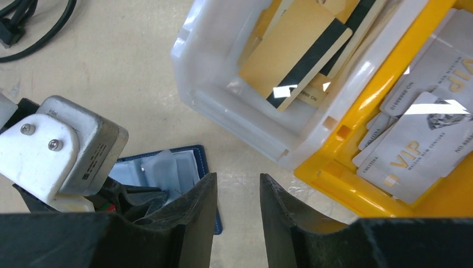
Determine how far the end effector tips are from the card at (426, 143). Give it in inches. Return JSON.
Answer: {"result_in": 6}
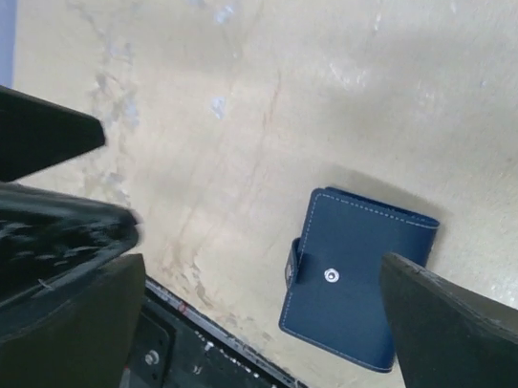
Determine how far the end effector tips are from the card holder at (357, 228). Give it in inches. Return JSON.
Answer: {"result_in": 5}
